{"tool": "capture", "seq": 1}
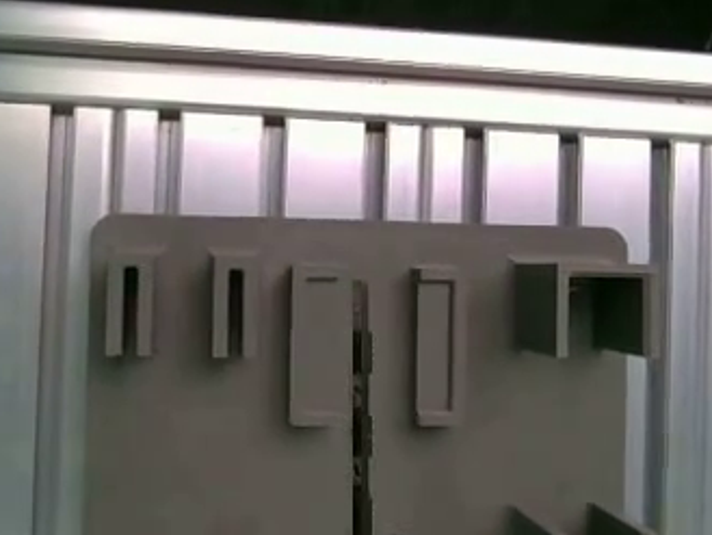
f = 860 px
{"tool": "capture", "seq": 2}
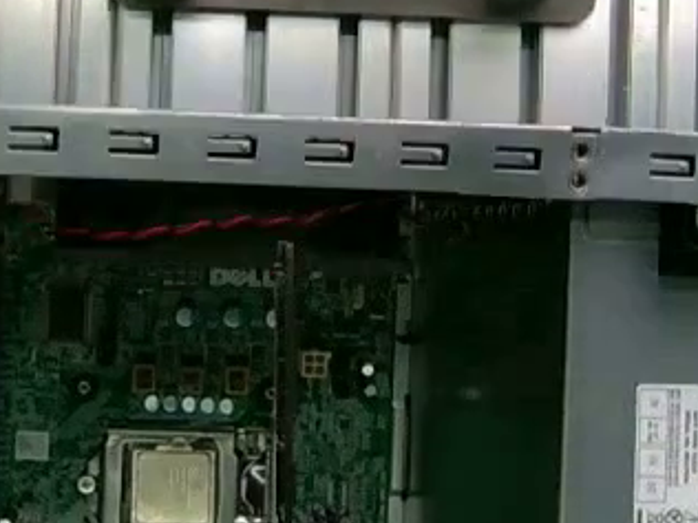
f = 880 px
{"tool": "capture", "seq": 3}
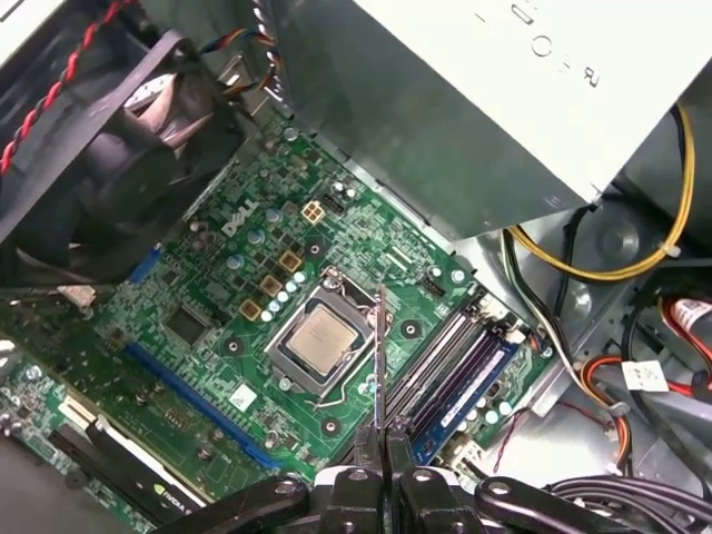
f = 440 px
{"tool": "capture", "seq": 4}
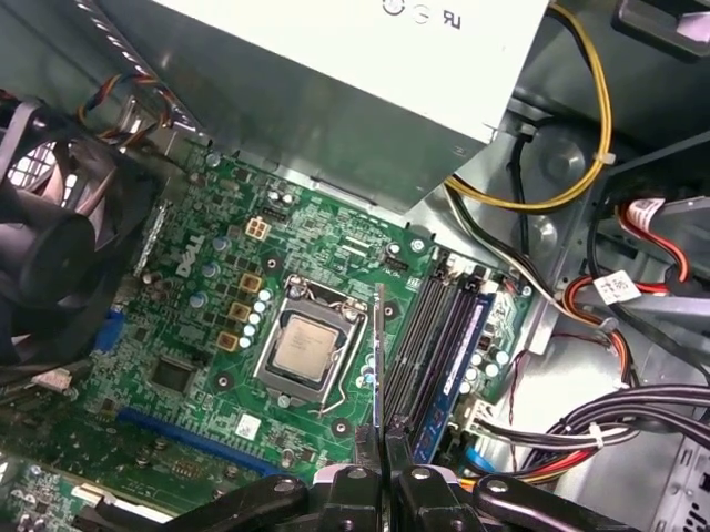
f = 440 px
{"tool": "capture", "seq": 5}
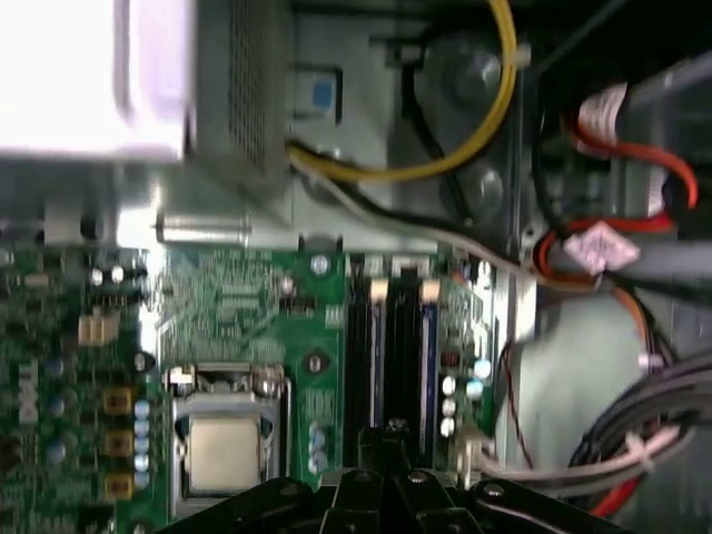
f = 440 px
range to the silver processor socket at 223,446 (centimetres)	19
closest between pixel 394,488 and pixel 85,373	pixel 394,488
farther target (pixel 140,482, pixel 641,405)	pixel 140,482
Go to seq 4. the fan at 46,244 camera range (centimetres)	15
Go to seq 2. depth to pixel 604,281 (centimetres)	23
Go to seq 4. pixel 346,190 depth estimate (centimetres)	27
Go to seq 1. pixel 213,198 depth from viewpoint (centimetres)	32
